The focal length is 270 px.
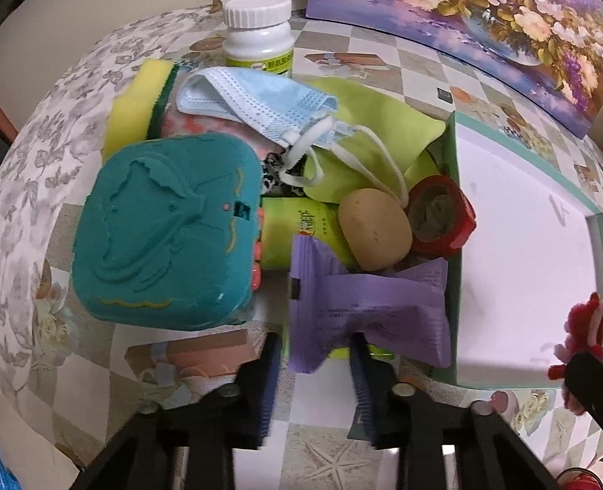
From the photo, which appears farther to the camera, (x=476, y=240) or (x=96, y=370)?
(x=476, y=240)

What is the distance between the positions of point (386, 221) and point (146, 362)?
0.177m

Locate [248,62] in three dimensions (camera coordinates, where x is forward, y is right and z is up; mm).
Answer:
(168, -42, 143)

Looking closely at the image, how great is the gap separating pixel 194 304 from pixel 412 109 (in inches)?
7.67

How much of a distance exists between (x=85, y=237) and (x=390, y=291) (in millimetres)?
129

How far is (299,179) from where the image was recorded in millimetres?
148

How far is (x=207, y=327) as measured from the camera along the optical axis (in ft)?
0.280

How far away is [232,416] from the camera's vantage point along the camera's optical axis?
6.6cm

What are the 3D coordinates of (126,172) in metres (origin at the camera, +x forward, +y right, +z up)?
(0.090, -0.072, 0.032)

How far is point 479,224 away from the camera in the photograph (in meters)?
0.187

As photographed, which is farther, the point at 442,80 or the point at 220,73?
the point at 442,80

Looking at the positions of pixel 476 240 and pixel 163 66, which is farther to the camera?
pixel 476 240

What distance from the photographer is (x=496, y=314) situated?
16.3 centimetres

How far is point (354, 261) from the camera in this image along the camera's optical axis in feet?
0.496

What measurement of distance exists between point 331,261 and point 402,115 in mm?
127

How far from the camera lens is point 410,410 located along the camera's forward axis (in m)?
0.062

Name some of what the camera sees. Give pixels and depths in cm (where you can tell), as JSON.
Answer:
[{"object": "white pill bottle", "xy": [259, 31]}, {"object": "red round lid", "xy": [441, 215], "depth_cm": 17.4}]

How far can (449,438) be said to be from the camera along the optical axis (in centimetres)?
5.5
